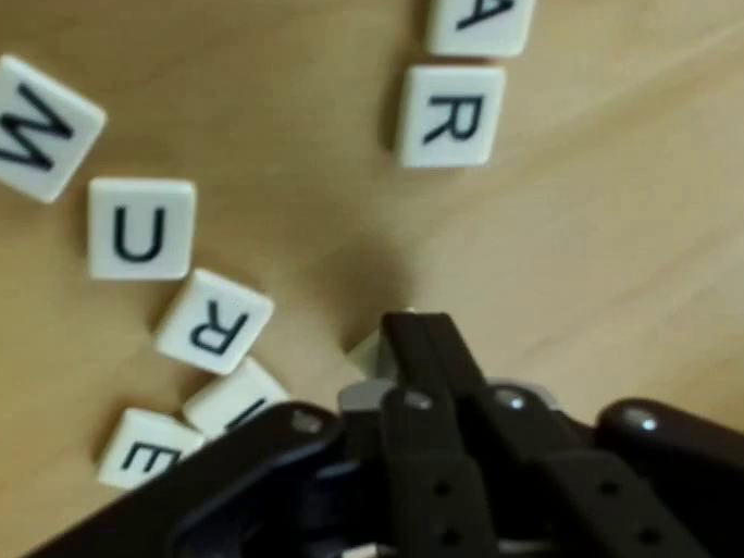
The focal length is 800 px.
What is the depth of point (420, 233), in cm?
16.3
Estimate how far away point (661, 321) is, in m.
0.195
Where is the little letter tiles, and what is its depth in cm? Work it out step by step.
Pixel: (141, 232)
Endpoints: (88, 228), (194, 228)
Size in pixels = 194 − 88 = 106 px
Actual size ≈ 1.8 cm
Depth = focal length × actual size ÷ size in pixels = 800 × 1.8 ÷ 106 = 13.6 cm
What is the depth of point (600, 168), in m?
0.166
